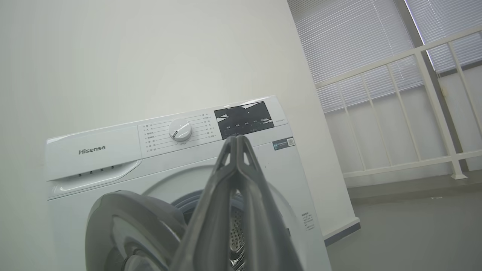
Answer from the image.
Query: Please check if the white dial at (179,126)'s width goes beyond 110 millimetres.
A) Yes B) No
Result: B)
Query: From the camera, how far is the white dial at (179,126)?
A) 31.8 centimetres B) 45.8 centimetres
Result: B)
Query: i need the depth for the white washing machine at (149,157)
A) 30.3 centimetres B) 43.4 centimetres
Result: B)
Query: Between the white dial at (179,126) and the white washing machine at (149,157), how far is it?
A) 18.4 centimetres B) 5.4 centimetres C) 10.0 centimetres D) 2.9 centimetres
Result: C)
